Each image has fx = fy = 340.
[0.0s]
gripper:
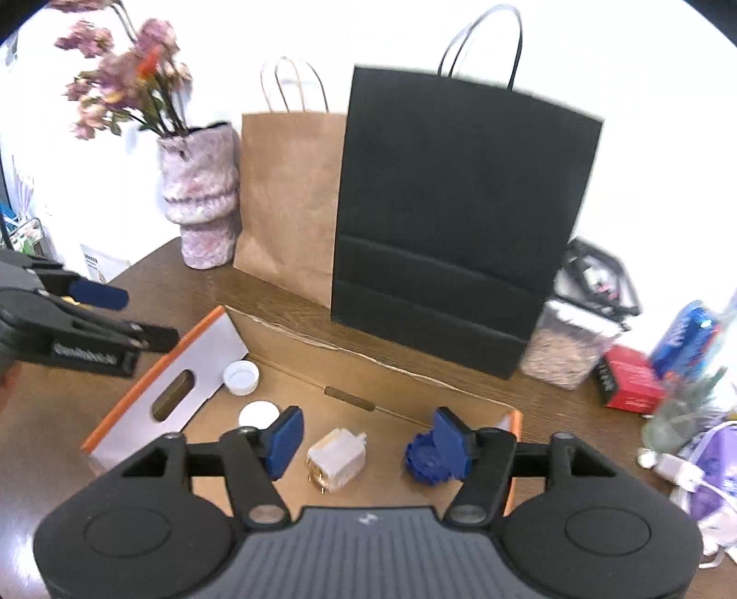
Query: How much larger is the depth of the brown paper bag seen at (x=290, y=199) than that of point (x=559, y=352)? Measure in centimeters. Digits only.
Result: 6
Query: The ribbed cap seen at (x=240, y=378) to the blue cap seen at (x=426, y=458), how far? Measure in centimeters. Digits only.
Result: 21
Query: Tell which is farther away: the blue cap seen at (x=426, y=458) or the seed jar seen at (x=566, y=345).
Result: seed jar
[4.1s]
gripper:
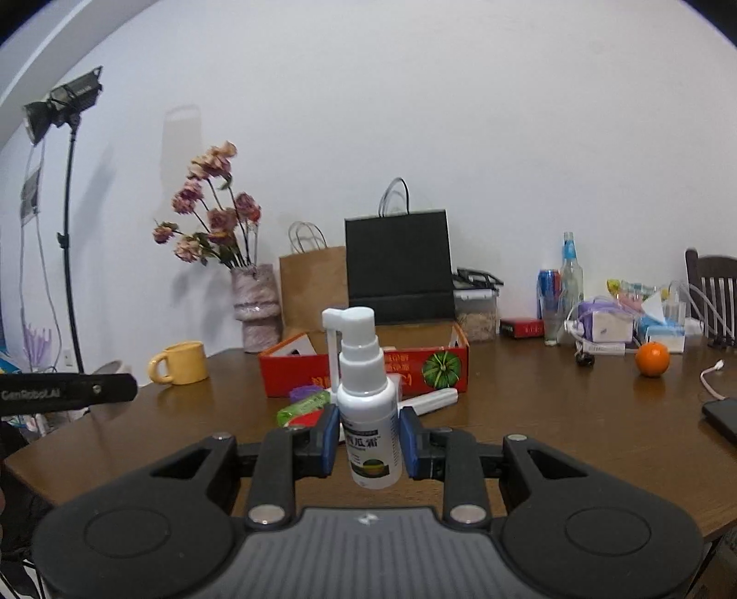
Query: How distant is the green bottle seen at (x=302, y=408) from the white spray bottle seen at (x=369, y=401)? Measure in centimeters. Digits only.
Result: 32
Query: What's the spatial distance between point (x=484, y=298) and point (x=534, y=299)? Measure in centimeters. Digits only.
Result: 20
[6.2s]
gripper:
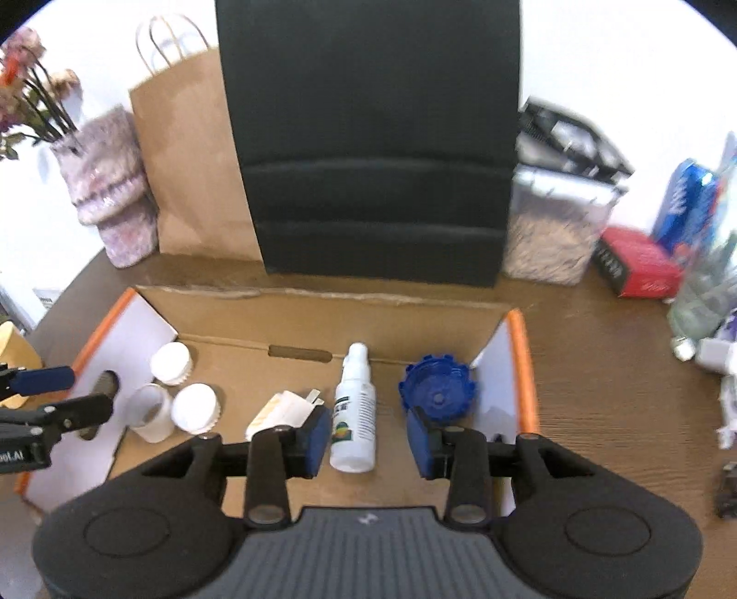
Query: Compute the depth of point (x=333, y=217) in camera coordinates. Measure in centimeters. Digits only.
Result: 31
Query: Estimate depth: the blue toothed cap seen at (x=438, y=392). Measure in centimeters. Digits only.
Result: 23
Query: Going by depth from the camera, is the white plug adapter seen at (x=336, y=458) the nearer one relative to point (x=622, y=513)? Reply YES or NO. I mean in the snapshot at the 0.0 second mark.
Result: NO.
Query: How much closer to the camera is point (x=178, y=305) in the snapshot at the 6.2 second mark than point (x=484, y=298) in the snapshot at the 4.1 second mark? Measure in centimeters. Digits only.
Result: 50
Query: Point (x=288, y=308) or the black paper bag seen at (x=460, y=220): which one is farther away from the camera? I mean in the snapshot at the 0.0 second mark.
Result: point (x=288, y=308)
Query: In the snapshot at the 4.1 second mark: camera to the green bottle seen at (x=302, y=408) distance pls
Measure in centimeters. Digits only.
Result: 42
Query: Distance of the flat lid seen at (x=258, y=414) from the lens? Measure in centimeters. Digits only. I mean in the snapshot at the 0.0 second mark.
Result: 33
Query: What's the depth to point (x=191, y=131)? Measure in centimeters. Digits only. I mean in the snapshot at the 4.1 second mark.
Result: 94
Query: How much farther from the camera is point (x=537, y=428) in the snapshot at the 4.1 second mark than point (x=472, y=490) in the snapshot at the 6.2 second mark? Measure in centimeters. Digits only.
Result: 29
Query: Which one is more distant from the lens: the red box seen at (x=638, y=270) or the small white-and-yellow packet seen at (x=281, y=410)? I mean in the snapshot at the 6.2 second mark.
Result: red box
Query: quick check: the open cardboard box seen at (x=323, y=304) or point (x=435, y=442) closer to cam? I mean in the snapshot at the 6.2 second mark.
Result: point (x=435, y=442)
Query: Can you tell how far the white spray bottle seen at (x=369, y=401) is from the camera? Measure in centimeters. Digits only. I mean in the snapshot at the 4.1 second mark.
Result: 12
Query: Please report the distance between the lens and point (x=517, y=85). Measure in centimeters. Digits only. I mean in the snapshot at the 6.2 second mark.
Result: 19
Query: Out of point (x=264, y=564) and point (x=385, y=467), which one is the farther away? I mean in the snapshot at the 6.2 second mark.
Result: point (x=385, y=467)
